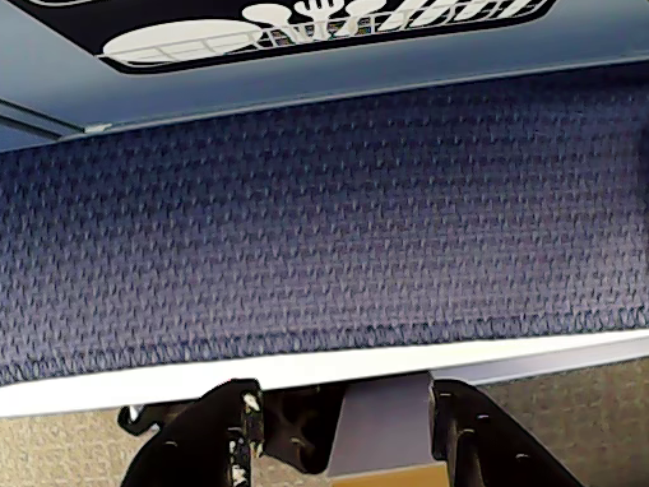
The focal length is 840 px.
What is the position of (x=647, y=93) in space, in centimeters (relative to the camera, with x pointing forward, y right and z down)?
(30.0, 11.9, -5.6)

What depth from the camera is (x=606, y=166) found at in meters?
0.30

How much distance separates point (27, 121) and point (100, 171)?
36mm

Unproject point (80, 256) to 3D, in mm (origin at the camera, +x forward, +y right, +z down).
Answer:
(317, -93, 5)

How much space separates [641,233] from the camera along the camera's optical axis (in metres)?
0.31

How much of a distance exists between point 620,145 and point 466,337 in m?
0.09

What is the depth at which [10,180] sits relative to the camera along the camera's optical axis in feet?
1.03

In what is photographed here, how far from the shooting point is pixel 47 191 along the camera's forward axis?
1.034ft

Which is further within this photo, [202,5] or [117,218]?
[117,218]

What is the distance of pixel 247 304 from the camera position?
12.42 inches

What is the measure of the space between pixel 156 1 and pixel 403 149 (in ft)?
0.42

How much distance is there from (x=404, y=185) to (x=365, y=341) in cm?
6.0

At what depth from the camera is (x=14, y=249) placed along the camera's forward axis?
1.045ft

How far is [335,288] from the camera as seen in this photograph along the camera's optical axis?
313 millimetres

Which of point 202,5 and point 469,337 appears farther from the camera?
point 469,337

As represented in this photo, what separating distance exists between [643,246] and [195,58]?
0.18m

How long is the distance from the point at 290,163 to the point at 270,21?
0.09m

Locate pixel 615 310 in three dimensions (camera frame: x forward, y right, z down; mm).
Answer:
(314, 111, 26)

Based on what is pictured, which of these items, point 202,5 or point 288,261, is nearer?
point 202,5

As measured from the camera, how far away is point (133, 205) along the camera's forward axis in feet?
1.03

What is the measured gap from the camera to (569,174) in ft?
1.00
